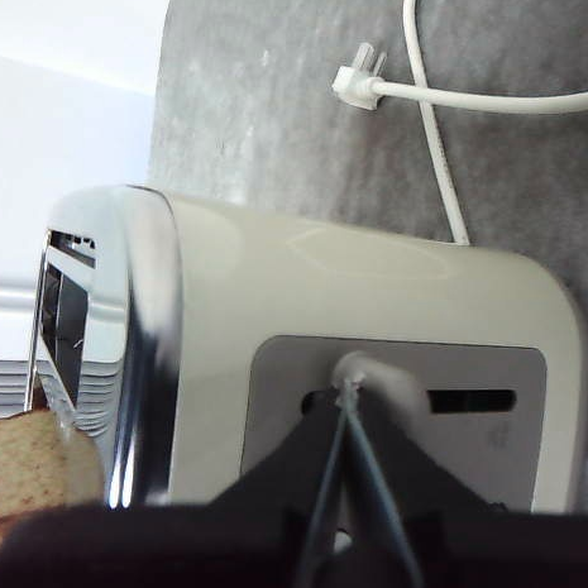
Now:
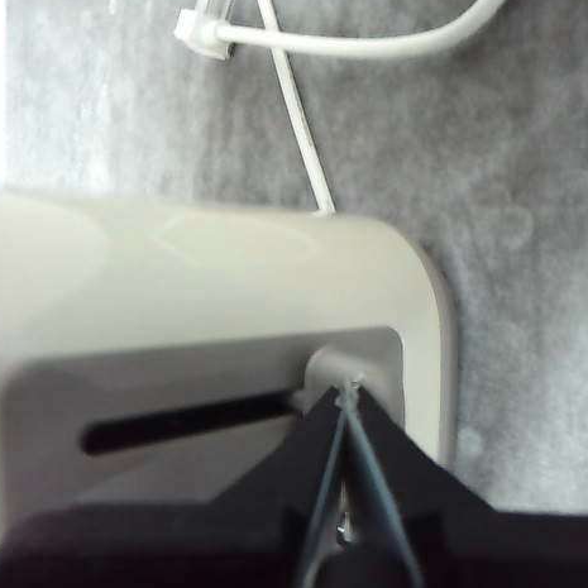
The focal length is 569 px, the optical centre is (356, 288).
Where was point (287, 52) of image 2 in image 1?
[434, 105]
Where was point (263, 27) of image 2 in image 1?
[413, 83]
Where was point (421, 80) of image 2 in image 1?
[567, 133]
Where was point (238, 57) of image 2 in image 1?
[385, 108]
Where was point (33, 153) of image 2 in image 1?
[175, 184]
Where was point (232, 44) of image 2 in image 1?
[381, 97]
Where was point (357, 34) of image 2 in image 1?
[505, 92]
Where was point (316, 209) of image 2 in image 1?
[452, 242]
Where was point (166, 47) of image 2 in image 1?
[314, 97]
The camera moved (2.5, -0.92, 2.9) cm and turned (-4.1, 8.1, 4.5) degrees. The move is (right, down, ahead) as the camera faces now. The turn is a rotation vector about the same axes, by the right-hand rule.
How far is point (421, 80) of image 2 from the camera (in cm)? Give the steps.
In image 1: (567, 133)
Lens distortion: small
Without the rotation = (567, 133) rotated by (4.1, -8.1, -4.5) degrees = (469, 83)
Disparity in x = 469 - 421 = 48 px
Pixels from centre = 469 - 356 = 113 px
Depth = (focal length * move right - pixels from centre * move ahead) / disparity = (569 * 2.5 - 113 * 2.9) / 48 = (1422.5 - 327.7) / 48 = 1094.8 / 48 = 22.8 cm
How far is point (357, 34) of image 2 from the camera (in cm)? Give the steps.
In image 1: (505, 92)
Lens distortion: small
Without the rotation = (505, 92) rotated by (4.1, -8.1, -4.5) degrees = (407, 43)
Disparity in x = 407 - 357 = 50 px
Pixels from centre = 407 - 356 = 51 px
Depth = (focal length * move right - pixels from centre * move ahead) / disparity = (569 * 2.5 - 51 * 2.9) / 50 = (1422.5 - 147.9) / 50 = 1274.6 / 50 = 25.5 cm
